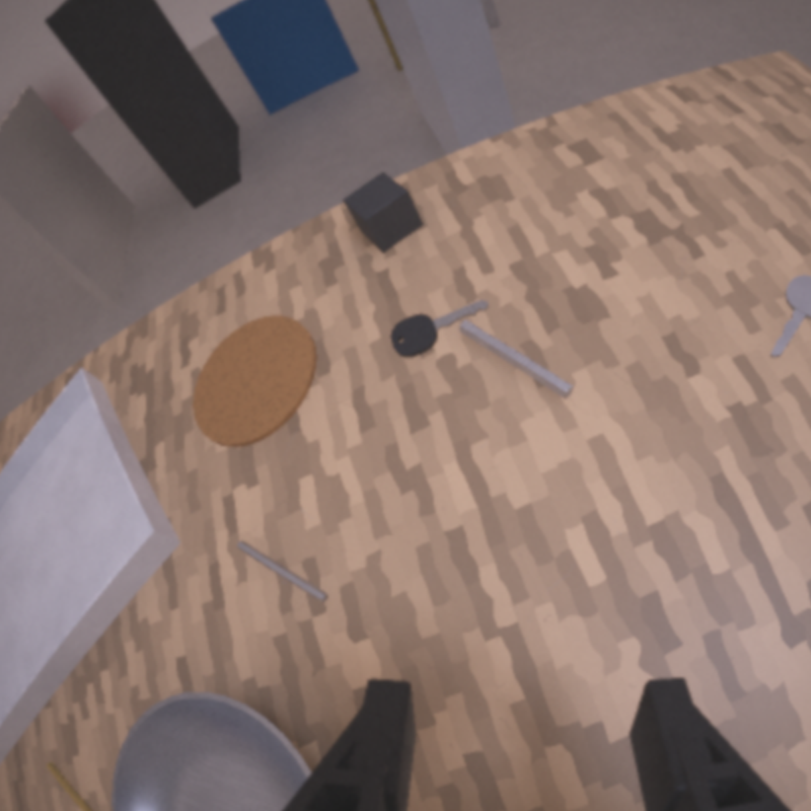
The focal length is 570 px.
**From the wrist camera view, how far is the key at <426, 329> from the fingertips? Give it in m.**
~0.24 metres.

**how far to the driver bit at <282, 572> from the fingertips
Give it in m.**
~0.20 metres.

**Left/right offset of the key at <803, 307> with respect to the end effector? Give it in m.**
Right by 0.16 metres.

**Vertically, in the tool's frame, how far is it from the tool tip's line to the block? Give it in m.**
Up by 0.08 metres.

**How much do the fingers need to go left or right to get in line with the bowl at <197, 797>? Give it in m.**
Left by 0.15 metres.

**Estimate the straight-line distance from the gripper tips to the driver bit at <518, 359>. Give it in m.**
~0.20 metres.

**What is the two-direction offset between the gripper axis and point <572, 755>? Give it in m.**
Right by 0.03 metres / down by 0.11 metres.

